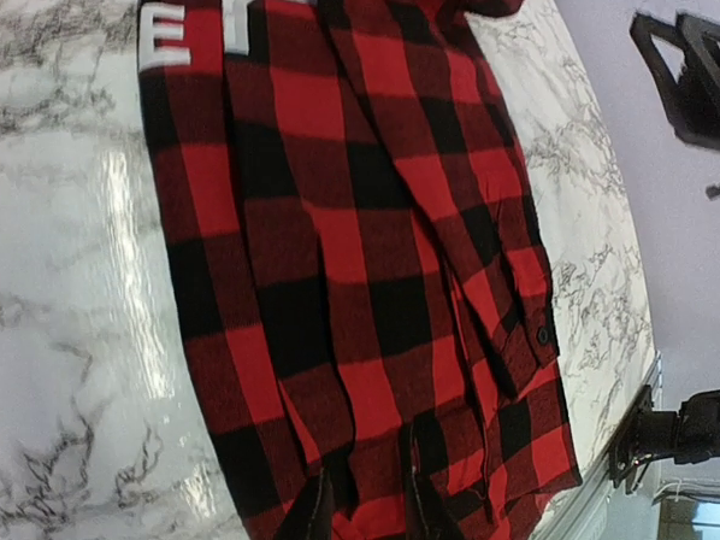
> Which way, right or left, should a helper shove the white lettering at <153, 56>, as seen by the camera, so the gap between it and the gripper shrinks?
right
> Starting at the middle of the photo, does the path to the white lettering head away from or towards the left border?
towards
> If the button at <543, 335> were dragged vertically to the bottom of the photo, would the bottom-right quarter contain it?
yes
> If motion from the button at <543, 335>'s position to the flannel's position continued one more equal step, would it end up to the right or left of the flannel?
left
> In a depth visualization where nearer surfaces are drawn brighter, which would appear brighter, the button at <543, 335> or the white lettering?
the white lettering
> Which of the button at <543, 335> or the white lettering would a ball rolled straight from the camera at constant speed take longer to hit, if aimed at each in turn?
the button
